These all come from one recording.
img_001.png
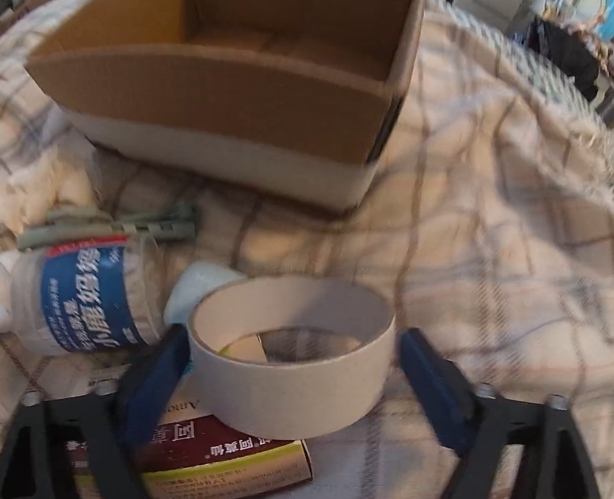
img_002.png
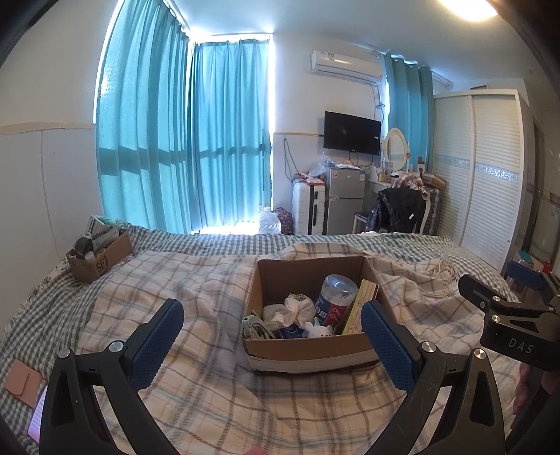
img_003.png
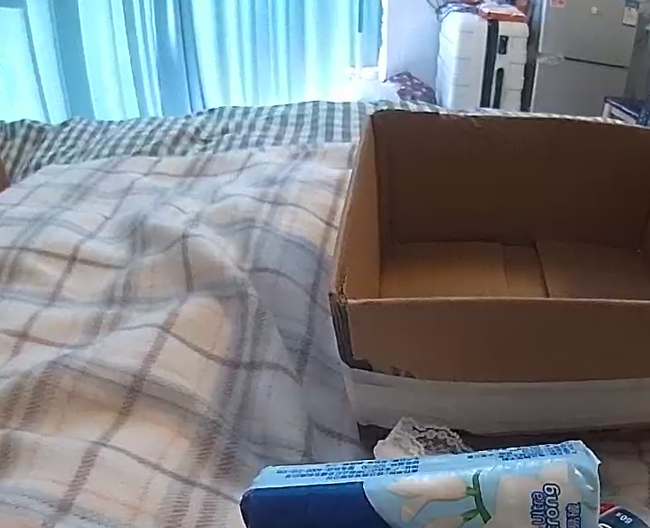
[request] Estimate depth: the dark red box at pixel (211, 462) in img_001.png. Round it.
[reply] 7 centimetres
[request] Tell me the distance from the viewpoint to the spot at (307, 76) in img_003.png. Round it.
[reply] 234 centimetres
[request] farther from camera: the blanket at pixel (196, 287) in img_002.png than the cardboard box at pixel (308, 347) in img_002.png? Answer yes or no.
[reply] Yes
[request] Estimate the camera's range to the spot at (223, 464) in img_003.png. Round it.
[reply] 23 centimetres
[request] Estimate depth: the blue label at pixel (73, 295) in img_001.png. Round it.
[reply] 11 centimetres
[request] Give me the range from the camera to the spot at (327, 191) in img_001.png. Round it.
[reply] 14 centimetres
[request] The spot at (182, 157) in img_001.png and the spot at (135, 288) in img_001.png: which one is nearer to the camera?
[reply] The spot at (135, 288) in img_001.png
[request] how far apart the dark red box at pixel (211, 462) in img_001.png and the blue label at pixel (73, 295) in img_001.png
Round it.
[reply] 10 centimetres
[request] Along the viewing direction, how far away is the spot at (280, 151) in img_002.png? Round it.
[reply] 227 centimetres
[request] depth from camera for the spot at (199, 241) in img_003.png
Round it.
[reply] 35 centimetres
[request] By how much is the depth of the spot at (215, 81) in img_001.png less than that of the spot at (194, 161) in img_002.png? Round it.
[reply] 189 centimetres
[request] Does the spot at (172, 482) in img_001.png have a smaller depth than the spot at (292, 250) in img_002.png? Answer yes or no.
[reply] Yes
